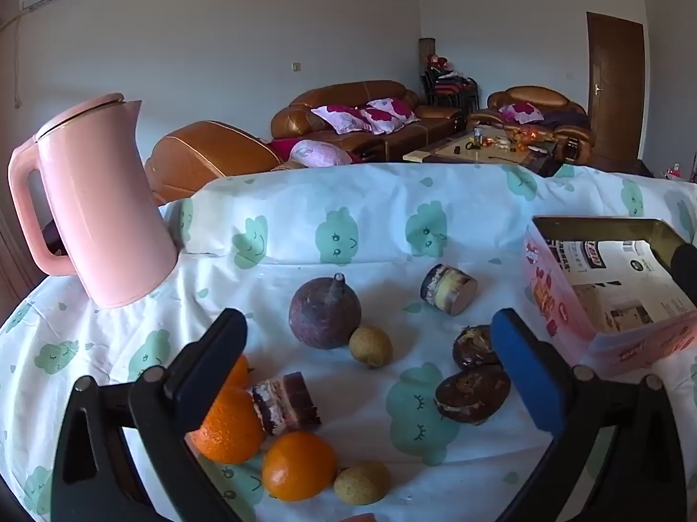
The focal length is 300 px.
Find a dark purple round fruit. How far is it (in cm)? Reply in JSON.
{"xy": [323, 318], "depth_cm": 17.5}
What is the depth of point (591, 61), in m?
2.66
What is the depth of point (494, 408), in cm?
12.0
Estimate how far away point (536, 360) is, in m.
0.07
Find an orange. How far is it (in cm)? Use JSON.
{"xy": [299, 465], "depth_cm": 9.6}
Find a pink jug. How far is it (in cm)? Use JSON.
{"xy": [120, 248], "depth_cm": 22.6}
